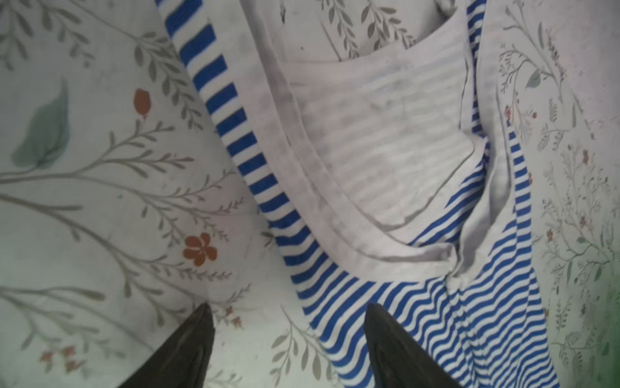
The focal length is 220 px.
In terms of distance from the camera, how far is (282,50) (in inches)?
4.20

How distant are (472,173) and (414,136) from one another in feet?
0.20

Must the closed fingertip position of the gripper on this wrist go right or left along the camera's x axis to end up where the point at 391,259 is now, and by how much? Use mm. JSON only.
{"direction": "right", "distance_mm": 57}

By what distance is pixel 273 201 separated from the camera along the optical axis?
10.0 cm

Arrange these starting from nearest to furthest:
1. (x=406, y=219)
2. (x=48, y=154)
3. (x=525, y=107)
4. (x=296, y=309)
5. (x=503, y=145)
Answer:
(x=48, y=154)
(x=296, y=309)
(x=406, y=219)
(x=503, y=145)
(x=525, y=107)

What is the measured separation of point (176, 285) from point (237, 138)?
0.06 metres

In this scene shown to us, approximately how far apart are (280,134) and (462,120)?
0.14m

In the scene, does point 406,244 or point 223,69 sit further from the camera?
point 406,244

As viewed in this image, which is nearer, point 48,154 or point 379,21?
point 48,154

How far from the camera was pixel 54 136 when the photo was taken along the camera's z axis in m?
0.08

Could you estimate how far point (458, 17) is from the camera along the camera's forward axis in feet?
0.50

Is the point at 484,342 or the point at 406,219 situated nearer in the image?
the point at 406,219

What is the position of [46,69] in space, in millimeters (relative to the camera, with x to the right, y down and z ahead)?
(-88, -41, 77)

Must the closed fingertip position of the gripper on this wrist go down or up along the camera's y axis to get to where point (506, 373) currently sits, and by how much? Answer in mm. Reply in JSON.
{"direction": "down", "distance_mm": 89}

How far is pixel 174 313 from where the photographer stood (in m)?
0.09

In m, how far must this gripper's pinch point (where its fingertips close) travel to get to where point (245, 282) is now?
0.03

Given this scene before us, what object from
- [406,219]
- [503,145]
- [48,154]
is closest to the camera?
[48,154]

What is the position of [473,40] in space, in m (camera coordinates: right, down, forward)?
(0.129, -0.103, 0.156)

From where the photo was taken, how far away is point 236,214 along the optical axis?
0.327 feet

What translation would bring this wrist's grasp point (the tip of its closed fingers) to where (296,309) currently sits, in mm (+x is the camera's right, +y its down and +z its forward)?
(0, 6, 16)

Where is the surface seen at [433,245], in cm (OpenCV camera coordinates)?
(9.2, 3.4, 14.4)

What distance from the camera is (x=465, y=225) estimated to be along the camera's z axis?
6.09 inches

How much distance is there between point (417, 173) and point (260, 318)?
12.2 cm

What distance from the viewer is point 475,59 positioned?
0.518 feet

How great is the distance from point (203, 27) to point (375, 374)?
0.460 feet

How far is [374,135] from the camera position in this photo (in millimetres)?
126

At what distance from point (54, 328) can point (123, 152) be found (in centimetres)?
6.4
